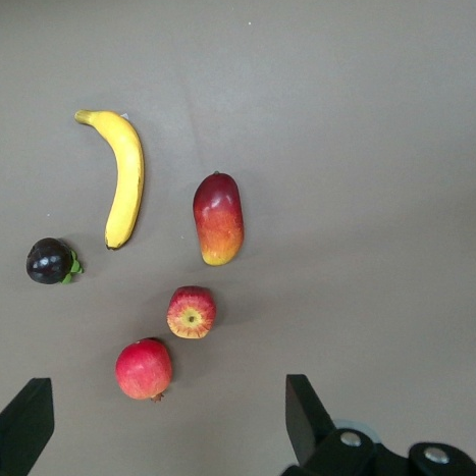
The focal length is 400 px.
To tow the banana further from the centre of the photo, which side of it should the rope be tied to, right or left? Answer in JSON. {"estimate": "left"}
Would packing the banana away shrink the tally of items right of the gripper in the camera's view? Answer in JSON. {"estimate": "no"}
